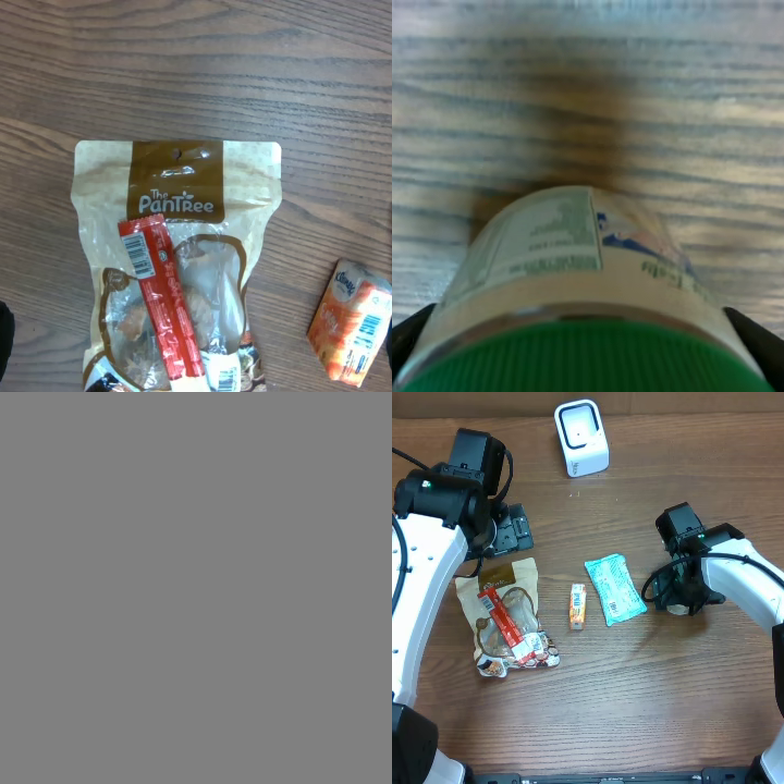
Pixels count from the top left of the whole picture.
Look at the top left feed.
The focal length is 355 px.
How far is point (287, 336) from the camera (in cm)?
29.7
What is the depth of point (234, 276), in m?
0.271
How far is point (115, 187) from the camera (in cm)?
25.7
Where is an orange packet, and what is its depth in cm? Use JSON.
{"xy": [355, 320], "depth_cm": 24.1}
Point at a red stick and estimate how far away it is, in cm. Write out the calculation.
Pixel: (161, 299)
Edge pixels: (145, 305), (181, 292)
Size in pixels = √((181 - 145)² + (305 - 292)²) = 38 px
True size ≈ 2.7 cm
Depth = focal length × true size / size in pixels = 355 × 2.7 / 38 = 25.2 cm
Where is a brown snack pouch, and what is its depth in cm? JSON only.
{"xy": [171, 207], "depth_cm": 25.3}
